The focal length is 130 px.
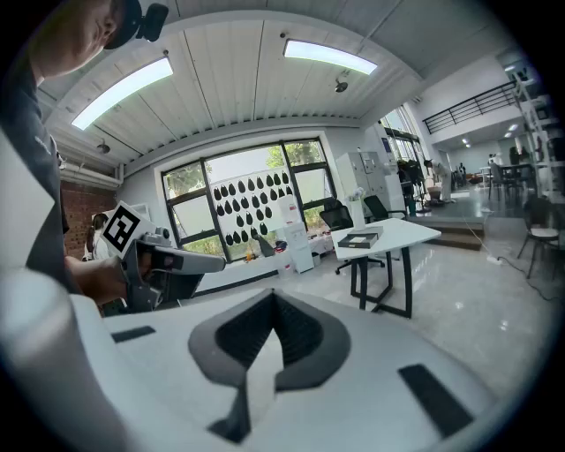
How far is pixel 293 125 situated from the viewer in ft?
7.63

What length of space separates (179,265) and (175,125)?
8.549 feet

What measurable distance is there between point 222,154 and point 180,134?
0.90 metres

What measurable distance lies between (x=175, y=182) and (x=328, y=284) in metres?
3.37

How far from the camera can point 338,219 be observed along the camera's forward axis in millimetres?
2110

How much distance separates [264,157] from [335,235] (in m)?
2.26

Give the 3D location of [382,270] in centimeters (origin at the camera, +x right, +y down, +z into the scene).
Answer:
(144.8, 62.0, 149.2)

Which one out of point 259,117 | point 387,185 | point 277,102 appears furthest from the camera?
point 387,185

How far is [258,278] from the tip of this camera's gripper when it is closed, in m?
2.51

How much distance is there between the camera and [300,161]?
2.80m

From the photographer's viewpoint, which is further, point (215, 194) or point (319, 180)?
point (319, 180)

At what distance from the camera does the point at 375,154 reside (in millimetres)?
2281

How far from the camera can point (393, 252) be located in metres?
1.77

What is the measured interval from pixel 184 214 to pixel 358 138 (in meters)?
4.44

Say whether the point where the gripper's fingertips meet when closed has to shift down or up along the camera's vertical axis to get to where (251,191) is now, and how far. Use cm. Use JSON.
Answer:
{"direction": "up", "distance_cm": 75.1}

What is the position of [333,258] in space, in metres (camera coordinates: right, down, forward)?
(1.081, 0.632, 2.405)

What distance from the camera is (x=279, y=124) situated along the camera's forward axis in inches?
88.01

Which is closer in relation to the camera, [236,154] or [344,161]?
[344,161]

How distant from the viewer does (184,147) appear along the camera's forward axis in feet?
6.34

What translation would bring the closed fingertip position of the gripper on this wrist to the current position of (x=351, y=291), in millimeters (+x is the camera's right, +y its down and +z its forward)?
(845, 691, 1181)

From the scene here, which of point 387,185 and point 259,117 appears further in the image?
point 387,185

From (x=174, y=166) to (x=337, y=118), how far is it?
377.0 centimetres

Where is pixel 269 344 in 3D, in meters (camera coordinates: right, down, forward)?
(-0.070, 1.167, 1.043)

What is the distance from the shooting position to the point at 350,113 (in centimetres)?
234.4

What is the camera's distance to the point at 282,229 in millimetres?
2813

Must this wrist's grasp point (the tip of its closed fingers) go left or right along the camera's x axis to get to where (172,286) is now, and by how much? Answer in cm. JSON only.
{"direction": "left", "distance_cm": 14.8}

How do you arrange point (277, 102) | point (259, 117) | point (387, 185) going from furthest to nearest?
1. point (387, 185)
2. point (259, 117)
3. point (277, 102)
